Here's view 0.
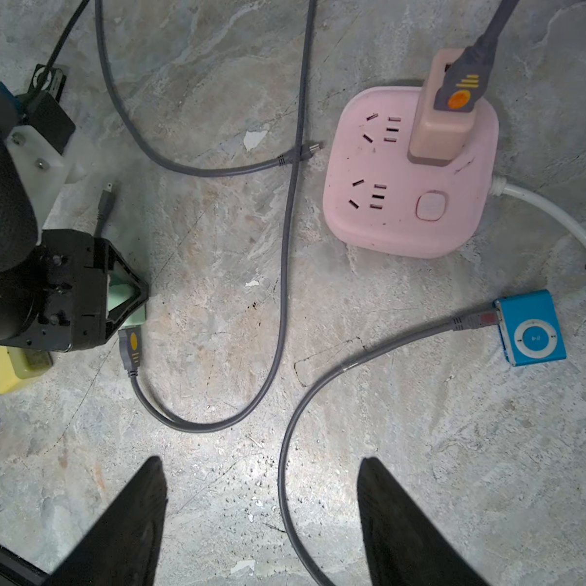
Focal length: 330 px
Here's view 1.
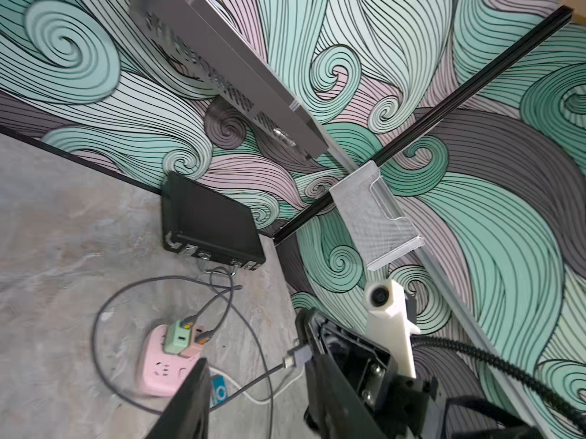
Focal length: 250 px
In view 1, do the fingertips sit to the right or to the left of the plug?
Right.
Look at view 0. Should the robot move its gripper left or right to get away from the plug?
Left.
